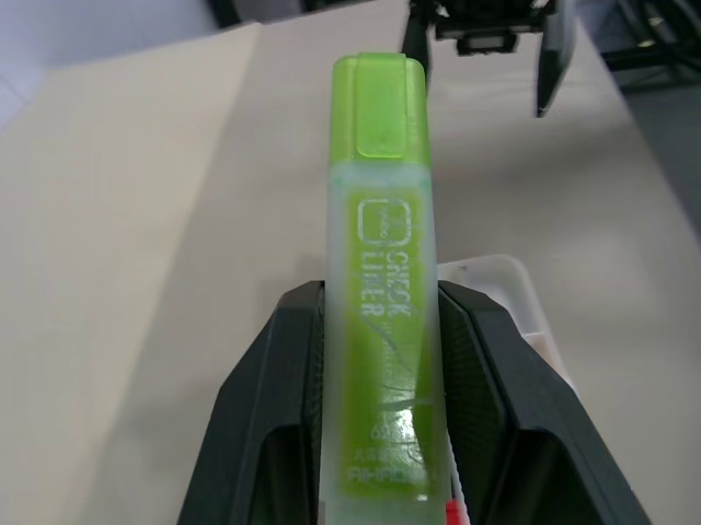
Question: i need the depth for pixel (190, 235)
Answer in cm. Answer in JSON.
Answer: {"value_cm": 39.9}

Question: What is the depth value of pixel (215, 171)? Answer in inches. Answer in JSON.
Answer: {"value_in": 17.7}

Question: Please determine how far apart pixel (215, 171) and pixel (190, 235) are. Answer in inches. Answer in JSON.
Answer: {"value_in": 3.4}

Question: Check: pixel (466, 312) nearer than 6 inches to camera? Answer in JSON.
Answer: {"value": true}

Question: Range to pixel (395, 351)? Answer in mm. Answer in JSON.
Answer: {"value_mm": 82}

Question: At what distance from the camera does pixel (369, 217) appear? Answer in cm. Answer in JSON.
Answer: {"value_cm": 9.1}

